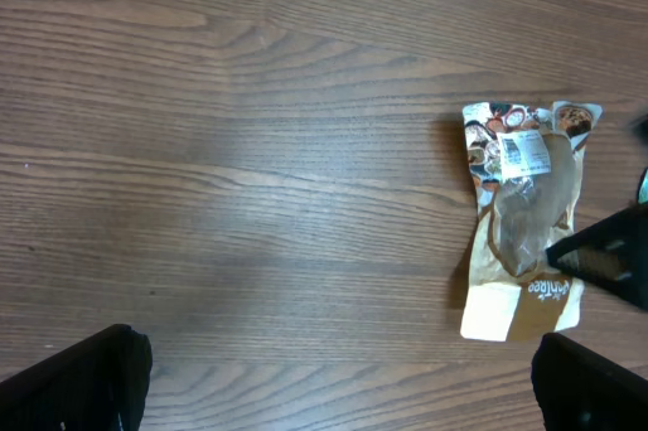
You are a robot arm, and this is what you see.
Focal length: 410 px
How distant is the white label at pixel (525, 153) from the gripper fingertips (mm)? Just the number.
328

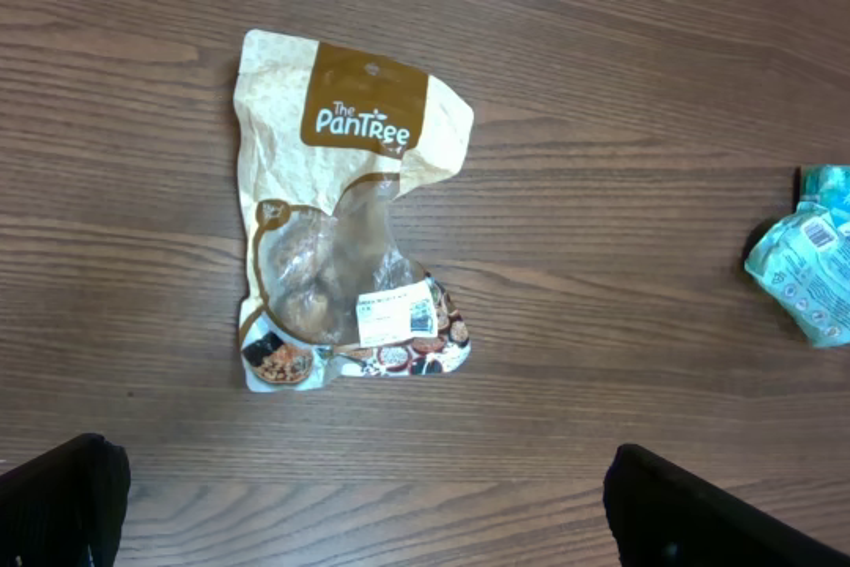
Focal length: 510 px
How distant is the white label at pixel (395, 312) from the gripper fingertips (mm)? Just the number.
213

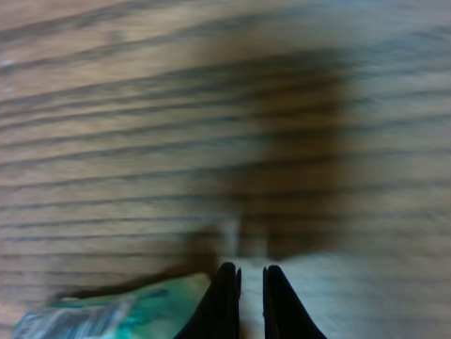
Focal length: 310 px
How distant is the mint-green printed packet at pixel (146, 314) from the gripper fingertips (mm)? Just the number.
44

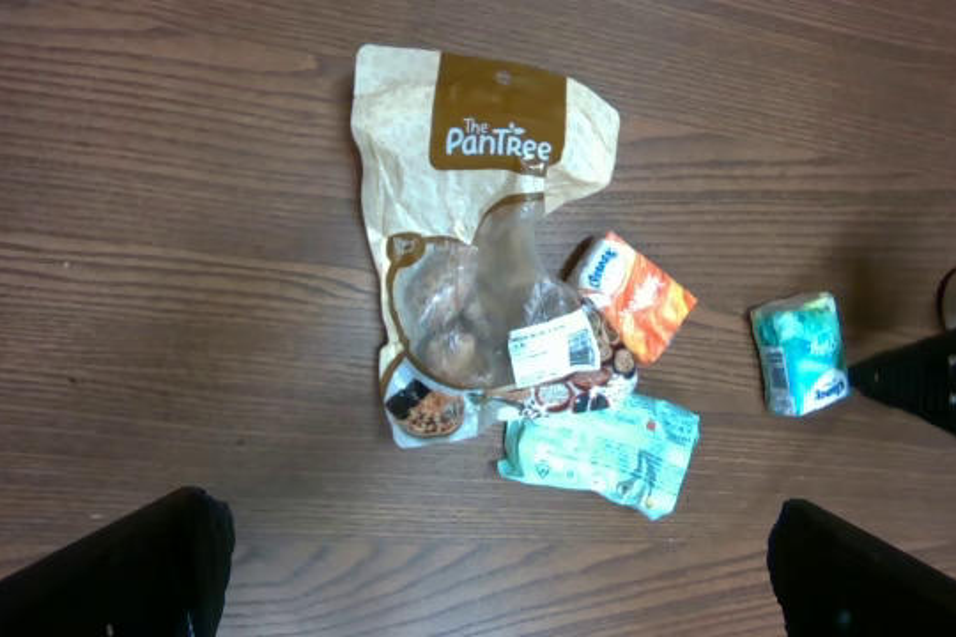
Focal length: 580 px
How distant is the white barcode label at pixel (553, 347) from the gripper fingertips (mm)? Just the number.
217

